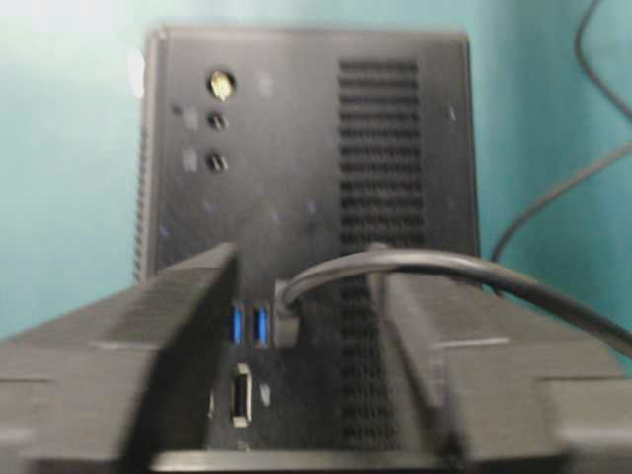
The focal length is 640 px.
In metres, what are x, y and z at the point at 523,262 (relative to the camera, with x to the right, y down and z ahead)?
(0.142, 0.010, 0.429)

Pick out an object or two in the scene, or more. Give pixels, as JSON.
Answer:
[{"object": "dark plug", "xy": [288, 315]}]

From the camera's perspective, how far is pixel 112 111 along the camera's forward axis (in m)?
0.44

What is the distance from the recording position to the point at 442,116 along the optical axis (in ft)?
0.78

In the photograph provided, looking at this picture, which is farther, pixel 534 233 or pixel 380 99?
pixel 534 233

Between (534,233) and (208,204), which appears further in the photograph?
(534,233)

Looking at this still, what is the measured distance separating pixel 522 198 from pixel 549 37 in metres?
0.12

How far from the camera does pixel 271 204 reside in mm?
227

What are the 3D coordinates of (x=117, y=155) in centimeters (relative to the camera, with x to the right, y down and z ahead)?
(-13.1, -6.2, 43.2)

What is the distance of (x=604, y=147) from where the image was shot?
44.6 centimetres

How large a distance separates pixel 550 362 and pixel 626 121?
42.4 cm

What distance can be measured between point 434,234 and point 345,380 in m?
0.06

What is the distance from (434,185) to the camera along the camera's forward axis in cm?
23.2

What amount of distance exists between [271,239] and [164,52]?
0.265 feet

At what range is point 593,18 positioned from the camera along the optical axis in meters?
0.46

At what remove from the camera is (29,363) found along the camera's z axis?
85 millimetres

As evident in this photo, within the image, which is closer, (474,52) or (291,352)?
(291,352)

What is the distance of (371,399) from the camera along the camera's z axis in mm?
215
